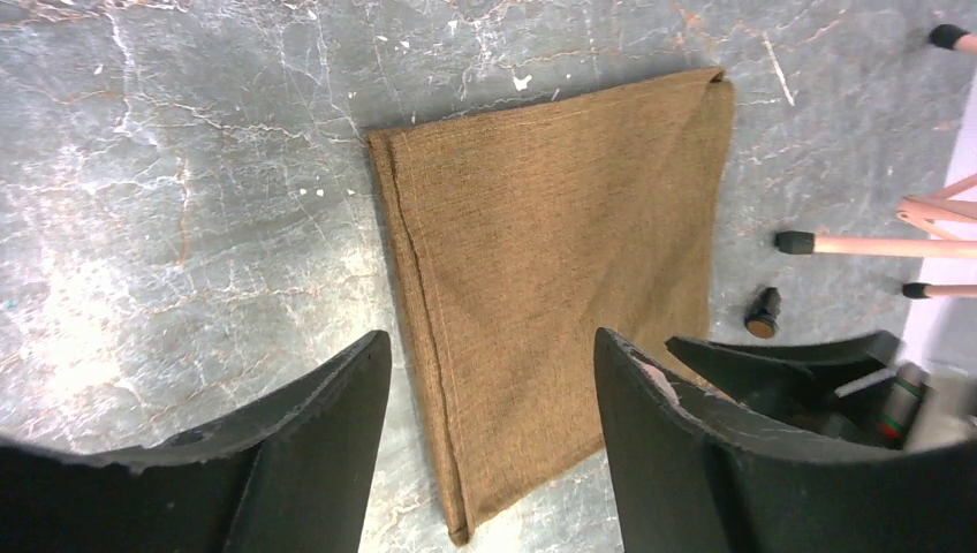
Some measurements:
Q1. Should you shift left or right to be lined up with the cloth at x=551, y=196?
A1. right

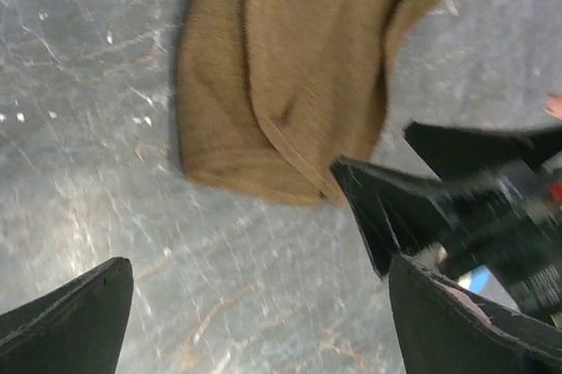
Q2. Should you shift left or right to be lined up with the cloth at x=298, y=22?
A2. right

